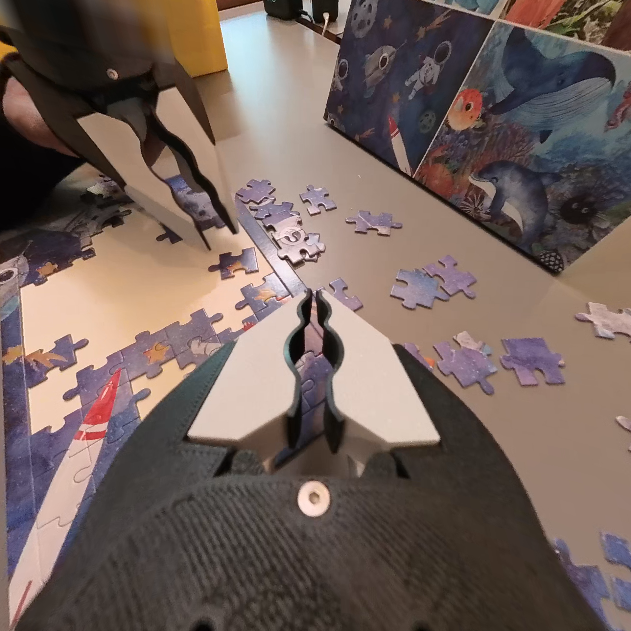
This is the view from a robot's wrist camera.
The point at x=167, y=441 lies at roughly 0.063m from the camera.
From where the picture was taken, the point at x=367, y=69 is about 0.266m away.
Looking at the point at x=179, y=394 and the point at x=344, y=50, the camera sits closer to the point at x=179, y=394.
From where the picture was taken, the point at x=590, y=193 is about 0.177m away.
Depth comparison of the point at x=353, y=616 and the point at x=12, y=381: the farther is the point at x=12, y=381.
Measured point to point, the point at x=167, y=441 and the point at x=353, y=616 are 0.050m apart.
